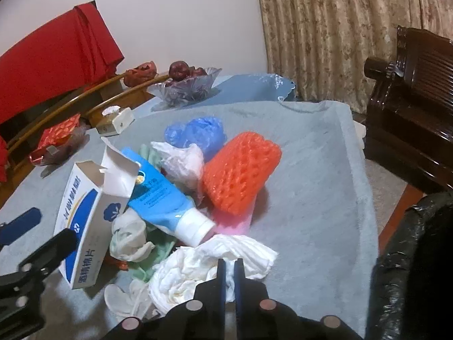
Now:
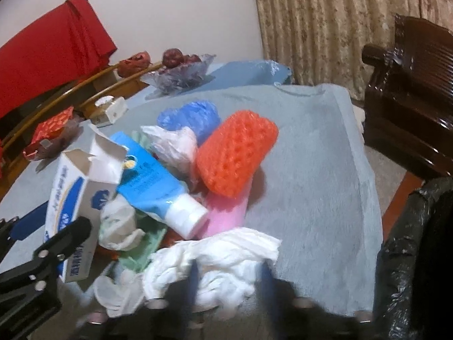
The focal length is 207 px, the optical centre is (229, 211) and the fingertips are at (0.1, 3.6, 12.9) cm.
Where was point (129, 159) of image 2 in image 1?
[139, 174]
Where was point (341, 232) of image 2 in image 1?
[338, 248]
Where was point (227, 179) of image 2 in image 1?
[233, 198]
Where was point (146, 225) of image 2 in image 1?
[155, 237]
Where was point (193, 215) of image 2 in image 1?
[201, 229]
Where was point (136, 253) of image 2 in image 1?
[146, 264]
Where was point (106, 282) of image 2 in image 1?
[115, 291]
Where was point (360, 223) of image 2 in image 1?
[356, 239]
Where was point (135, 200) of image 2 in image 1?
[146, 214]
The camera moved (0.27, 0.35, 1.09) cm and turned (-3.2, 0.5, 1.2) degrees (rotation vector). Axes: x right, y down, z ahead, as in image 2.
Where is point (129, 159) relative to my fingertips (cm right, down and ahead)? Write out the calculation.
Match in image 1: (139, 174)
Lens distortion: too large to triangulate
Depth: about 16.2 cm
Right of the camera: about -8.8 cm
Down from the camera: about -4.6 cm
Offset = (right, down, depth) - fingertips = (-8.8, -4.6, 16.2) - (0.1, 3.6, 12.9) = (-8.9, -8.2, 3.3) cm
Between the fingers? no
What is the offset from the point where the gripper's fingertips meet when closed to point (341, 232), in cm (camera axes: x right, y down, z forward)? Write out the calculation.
Match in image 1: (338, 248)
Lens distortion: too large to triangulate
Depth: about 14.4 cm
Right of the camera: about 8.7 cm
Down from the camera: about 1.6 cm
Offset = (right, down, depth) - fingertips = (8.7, 1.6, 14.4) - (0.1, 3.6, 12.9) = (8.6, -2.0, 1.5) cm
Between the fingers? no
